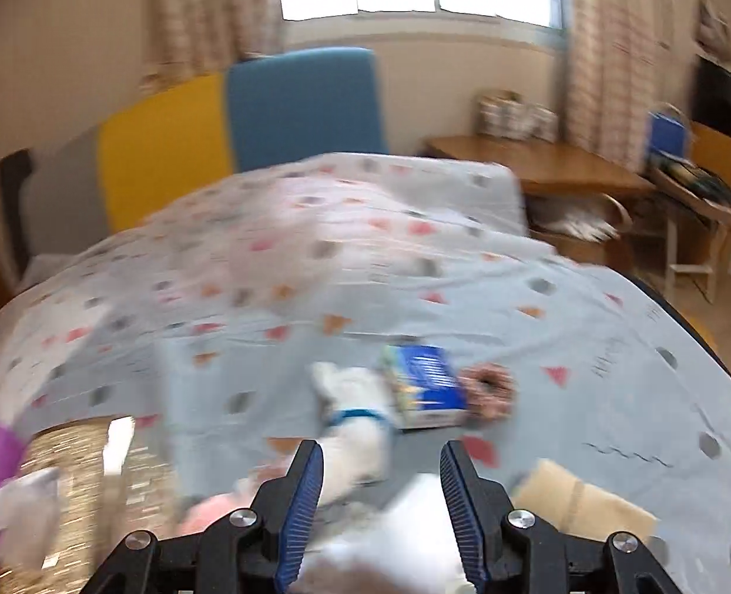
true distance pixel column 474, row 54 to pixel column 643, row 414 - 123.4 centimetres.
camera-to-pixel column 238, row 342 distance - 39.5 centimetres.
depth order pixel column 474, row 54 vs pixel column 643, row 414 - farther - Pixel column 474, row 54.
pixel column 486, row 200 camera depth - 65.4 centimetres.
